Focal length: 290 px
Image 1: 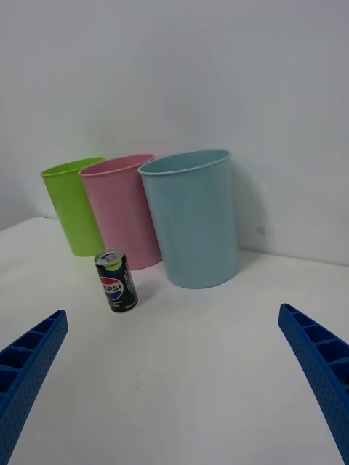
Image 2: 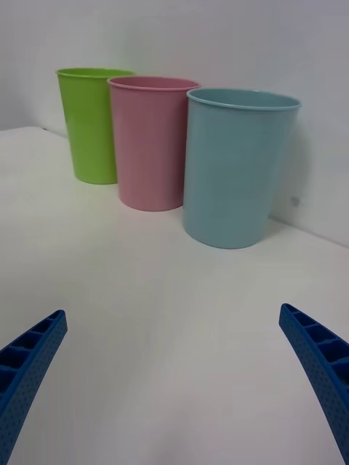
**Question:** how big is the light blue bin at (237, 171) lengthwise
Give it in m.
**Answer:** Around 0.266 metres, longest side.

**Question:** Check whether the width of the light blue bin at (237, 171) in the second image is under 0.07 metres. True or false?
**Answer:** False

